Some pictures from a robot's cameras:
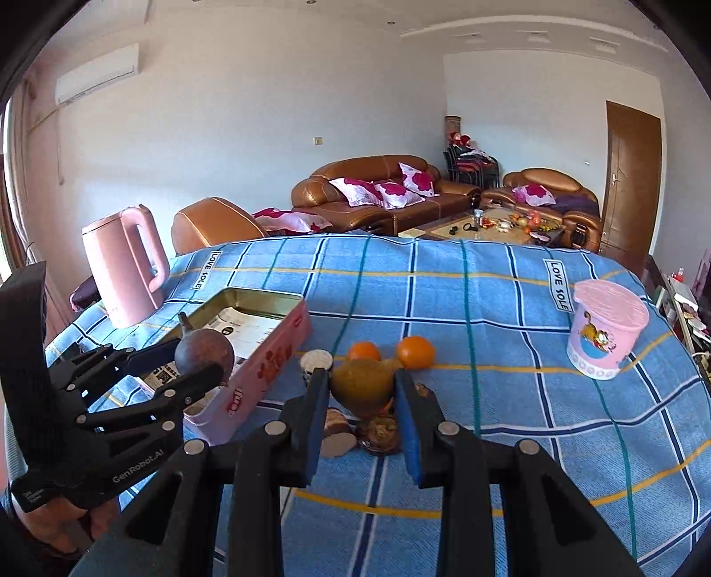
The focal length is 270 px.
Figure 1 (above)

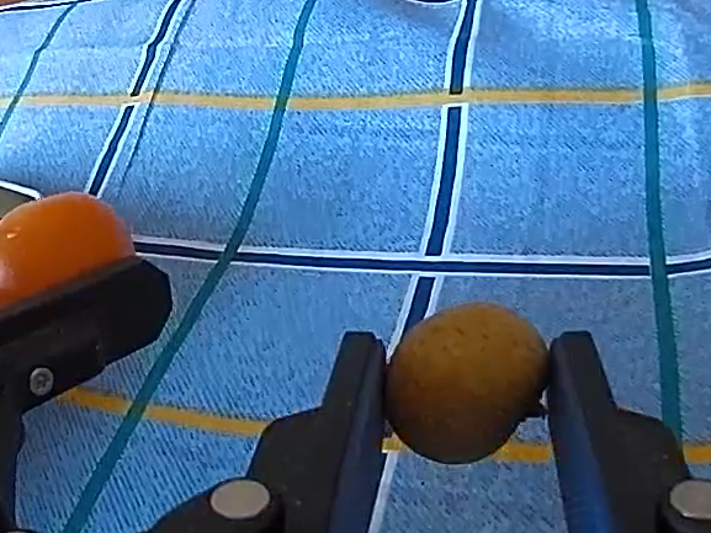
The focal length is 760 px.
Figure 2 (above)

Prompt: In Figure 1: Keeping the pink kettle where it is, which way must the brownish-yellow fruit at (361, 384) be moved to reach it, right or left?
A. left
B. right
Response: A. left

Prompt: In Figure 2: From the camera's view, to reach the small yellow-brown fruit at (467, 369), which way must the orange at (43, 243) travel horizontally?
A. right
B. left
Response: A. right

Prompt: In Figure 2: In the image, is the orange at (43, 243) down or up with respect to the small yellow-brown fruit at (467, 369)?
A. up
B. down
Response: A. up

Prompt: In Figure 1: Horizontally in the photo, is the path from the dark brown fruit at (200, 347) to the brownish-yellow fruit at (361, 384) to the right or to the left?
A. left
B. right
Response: B. right

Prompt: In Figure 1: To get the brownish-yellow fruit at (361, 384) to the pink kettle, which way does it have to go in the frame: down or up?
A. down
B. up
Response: B. up

